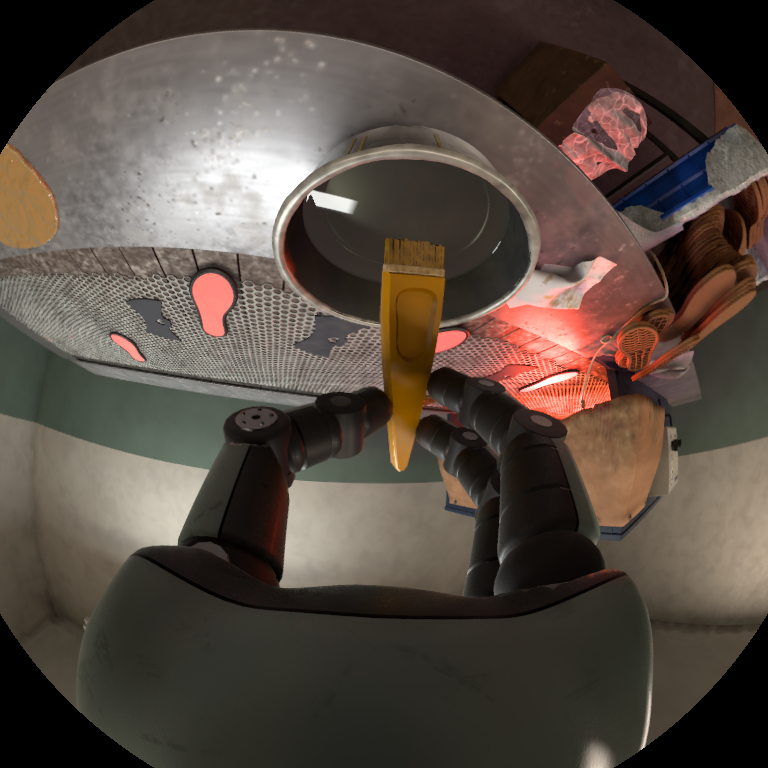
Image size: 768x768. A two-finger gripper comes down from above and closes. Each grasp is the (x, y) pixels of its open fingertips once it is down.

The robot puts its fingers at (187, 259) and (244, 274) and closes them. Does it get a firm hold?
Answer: No

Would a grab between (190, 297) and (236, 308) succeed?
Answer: Yes

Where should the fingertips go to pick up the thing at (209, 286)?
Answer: [[189, 299], [235, 312]]

